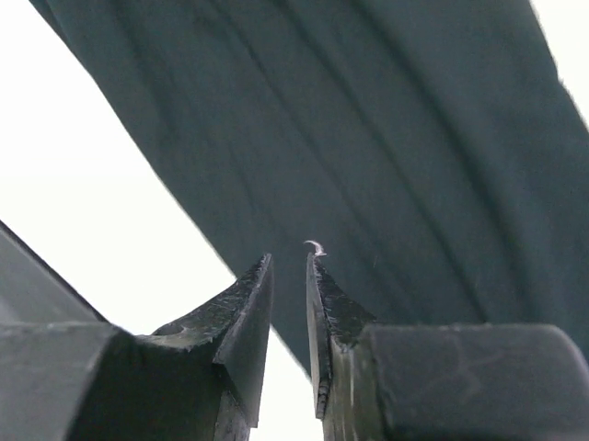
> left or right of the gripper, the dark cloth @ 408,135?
Right
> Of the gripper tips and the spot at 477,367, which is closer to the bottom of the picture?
The spot at 477,367
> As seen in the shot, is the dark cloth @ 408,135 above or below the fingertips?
Above
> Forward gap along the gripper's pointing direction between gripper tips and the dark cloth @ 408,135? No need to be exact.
0.10 m
